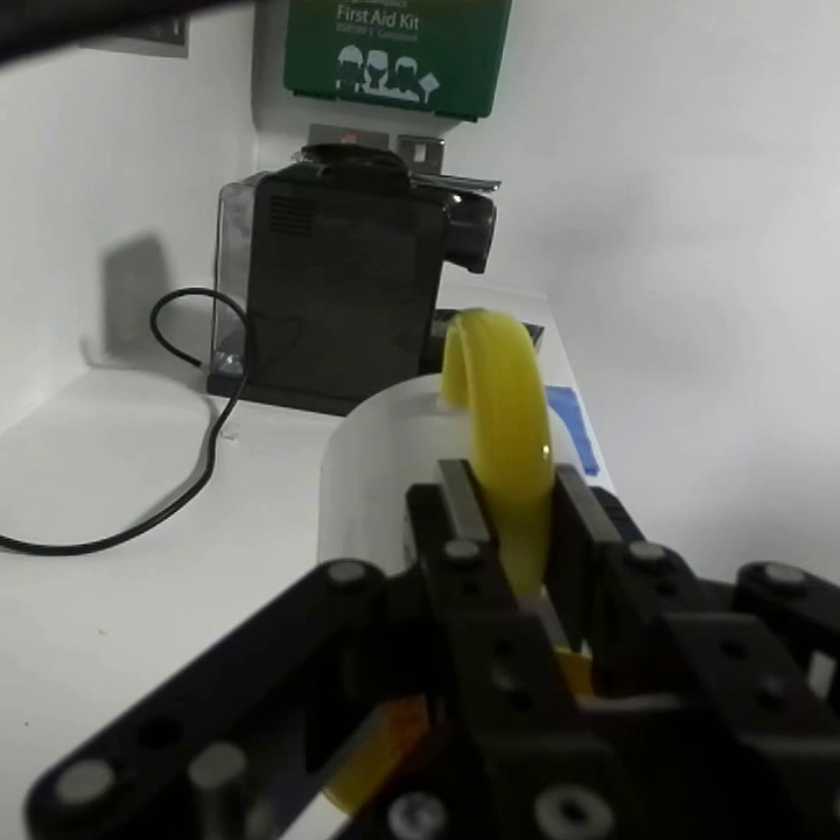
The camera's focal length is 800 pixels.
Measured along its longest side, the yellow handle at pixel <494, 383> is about 0.062 m.
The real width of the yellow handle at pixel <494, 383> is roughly 0.016 m.
